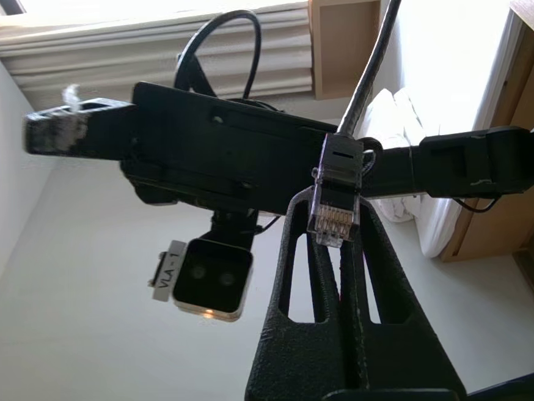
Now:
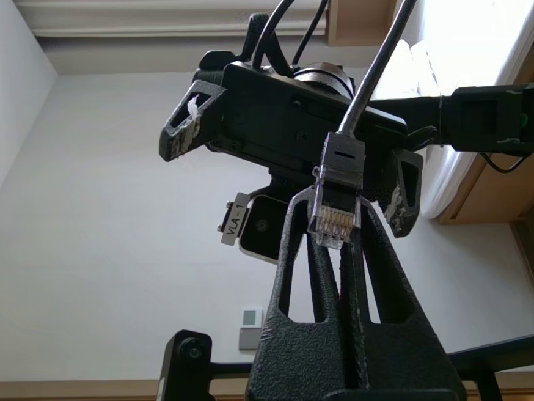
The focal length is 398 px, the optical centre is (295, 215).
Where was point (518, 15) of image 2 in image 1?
[485, 60]
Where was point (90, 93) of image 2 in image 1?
[92, 164]
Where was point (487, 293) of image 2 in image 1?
[499, 330]
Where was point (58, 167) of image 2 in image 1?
[63, 238]
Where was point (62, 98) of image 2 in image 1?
[65, 171]
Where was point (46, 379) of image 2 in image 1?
out of view
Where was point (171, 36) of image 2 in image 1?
hidden
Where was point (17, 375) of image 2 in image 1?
out of view
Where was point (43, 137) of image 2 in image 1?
[48, 210]
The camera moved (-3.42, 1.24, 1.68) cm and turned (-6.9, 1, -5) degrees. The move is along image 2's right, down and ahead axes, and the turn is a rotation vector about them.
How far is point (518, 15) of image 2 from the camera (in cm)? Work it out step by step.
In image 1: (485, 60)
Lens distortion: small
With the camera's turn undone = (485, 60) rotated by (6.9, -1, 5) degrees = (502, 22)
Shift in x = 502 − 518 = -16 px
Pixels from centre = 502 − 295 = 207 px
Depth = (focal length × move right − pixels from centre × move ahead) / shift = (398 × (-3.42) − 207 × 1.68) / (-16) = (-1361.16 − 347.76) / (-16) = -1708.92 / (-16) = 106.8 cm
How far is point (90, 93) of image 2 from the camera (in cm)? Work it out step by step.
In image 1: (92, 164)
Lens distortion: small
With the camera's turn undone = (92, 164) rotated by (6.9, -1, 5) degrees = (85, 95)
Shift in x = 85 − 90 = -5 px, too small to triangulate
Depth by eye ≈ 244.1 cm
